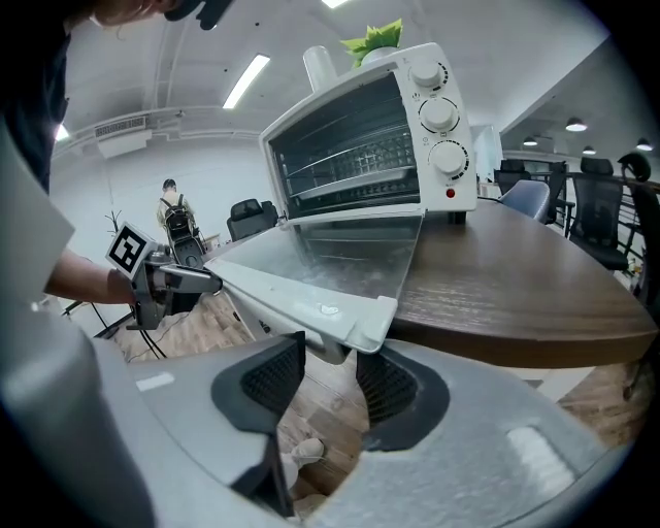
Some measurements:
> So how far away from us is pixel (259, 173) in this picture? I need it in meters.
Around 3.404 meters.
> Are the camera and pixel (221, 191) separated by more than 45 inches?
Yes
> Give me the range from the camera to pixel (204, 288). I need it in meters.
Approximately 0.201 meters.
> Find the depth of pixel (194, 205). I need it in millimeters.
The depth is 2397 millimeters.
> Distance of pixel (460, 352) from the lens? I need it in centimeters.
Roughly 6.2 centimeters from the viewpoint.
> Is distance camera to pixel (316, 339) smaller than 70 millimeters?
No
